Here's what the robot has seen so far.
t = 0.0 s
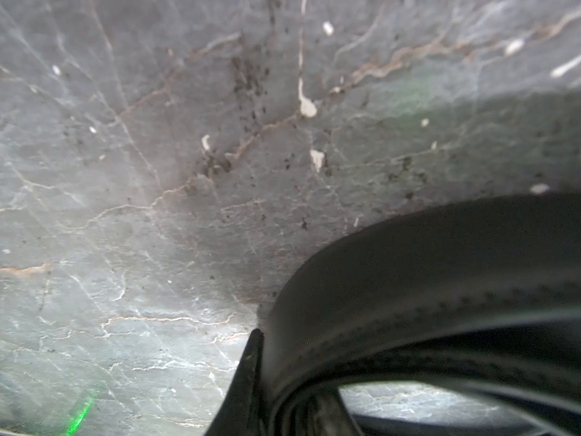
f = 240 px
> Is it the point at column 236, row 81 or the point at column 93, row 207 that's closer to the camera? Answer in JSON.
{"answer": "point at column 236, row 81"}
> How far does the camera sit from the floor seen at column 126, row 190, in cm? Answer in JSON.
{"answer_cm": 7.5}
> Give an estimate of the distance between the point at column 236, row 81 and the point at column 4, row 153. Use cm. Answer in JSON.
{"answer_cm": 8.0}
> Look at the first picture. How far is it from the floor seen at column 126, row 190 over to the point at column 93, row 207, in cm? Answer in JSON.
{"answer_cm": 1.6}
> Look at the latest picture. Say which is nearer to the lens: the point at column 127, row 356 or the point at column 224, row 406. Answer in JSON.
{"answer": "point at column 224, row 406"}
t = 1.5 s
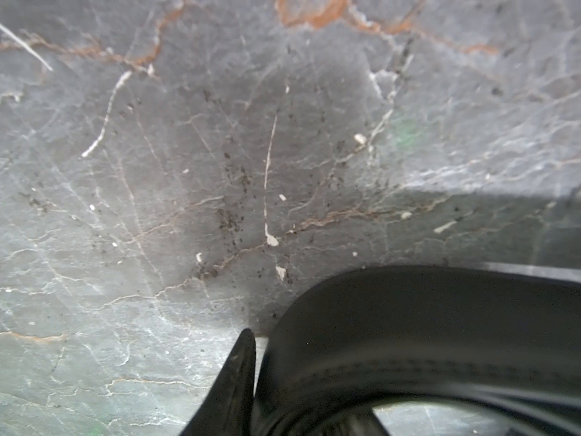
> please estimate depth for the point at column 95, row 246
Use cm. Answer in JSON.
{"answer_cm": 9.1}
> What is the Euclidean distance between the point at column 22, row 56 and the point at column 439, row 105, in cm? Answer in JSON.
{"answer_cm": 11.5}
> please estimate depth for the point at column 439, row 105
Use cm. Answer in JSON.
{"answer_cm": 6.0}
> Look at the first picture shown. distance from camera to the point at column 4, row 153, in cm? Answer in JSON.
{"answer_cm": 7.4}
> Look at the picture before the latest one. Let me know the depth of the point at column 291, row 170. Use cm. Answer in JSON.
{"answer_cm": 6.6}
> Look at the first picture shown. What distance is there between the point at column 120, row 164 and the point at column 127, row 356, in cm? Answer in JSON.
{"answer_cm": 10.0}
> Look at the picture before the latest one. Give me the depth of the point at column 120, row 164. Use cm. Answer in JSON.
{"answer_cm": 7.1}
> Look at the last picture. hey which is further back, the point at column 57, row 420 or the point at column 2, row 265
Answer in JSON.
{"answer": "point at column 57, row 420"}
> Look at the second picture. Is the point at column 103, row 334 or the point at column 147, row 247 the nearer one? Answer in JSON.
{"answer": "point at column 147, row 247"}
